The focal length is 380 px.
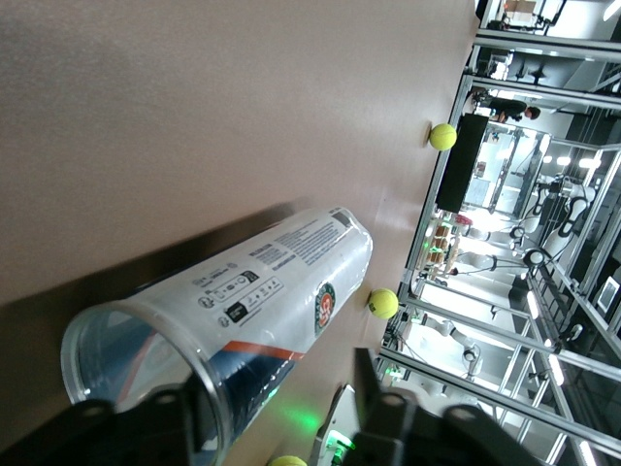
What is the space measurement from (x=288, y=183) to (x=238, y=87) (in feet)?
0.326

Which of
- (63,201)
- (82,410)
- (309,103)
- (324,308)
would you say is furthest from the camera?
(309,103)

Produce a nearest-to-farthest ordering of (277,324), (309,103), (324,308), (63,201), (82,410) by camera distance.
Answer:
(82,410)
(63,201)
(277,324)
(324,308)
(309,103)

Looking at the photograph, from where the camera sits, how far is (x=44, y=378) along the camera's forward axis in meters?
0.139

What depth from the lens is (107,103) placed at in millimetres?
130

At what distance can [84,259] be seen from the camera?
141 mm

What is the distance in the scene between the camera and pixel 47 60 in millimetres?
109

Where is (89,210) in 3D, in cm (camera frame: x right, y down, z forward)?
(-8.2, -1.0, 13.7)

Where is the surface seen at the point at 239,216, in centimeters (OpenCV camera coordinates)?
(-4.6, -1.3, 23.5)

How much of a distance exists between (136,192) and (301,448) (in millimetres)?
624

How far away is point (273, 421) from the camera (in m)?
0.432

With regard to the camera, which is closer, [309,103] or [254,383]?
[254,383]

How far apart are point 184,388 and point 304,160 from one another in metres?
0.212

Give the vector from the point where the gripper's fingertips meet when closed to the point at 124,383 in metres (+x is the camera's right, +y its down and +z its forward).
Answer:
(-0.075, 0.004, 0.004)

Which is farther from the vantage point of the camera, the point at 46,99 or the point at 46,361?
the point at 46,361

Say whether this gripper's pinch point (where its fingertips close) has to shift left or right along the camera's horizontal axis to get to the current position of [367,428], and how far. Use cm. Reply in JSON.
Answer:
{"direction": "right", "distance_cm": 2.5}

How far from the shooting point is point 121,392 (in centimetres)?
16.7

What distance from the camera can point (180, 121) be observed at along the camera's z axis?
165 mm

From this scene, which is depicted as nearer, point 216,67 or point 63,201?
point 63,201

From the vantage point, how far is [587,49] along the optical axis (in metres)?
1.096

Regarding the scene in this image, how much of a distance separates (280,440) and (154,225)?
0.421m

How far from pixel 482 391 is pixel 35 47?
5.319 ft

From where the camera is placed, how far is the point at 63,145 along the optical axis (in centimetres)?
12.1

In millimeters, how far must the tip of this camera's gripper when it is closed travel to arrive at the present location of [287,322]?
24

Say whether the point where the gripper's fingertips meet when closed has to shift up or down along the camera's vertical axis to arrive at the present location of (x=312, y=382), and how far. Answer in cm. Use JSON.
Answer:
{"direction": "down", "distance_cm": 15.9}

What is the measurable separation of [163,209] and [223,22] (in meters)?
0.090

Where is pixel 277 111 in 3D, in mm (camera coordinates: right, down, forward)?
(-23, -80, 239)
